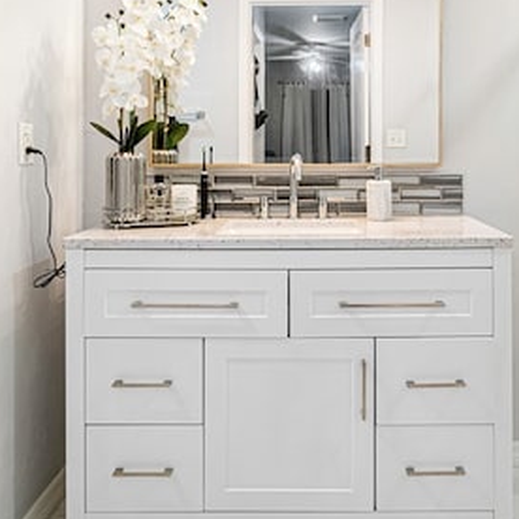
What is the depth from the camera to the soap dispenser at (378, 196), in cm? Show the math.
Edge pixels: (377, 165), (379, 221)
Real size parallel to the image plane ≈ 18.8 cm
Size in pixels = √((379 - 377)² + (221 - 165)²) = 56 px
Focal length ≈ 750 px
Depth = focal length × real size / size in pixels = 750 × 18.8 / 56 = 251.8 cm
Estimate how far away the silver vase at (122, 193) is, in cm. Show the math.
Edge pixels: (128, 152), (125, 224)
Real size parallel to the image plane ≈ 21.4 cm
Size in pixels = √((128 - 125)² + (224 - 152)²) = 72 px
Depth = focal length × real size / size in pixels = 750 × 21.4 / 72 = 222.9 cm
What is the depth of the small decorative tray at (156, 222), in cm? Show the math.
Edge pixels: (104, 223), (198, 219)
Real size parallel to the image plane ≈ 28.7 cm
Size in pixels = √((198 - 104)² + (223 - 219)²) = 94 px
Depth = focal length × real size / size in pixels = 750 × 28.7 / 94 = 229.0 cm
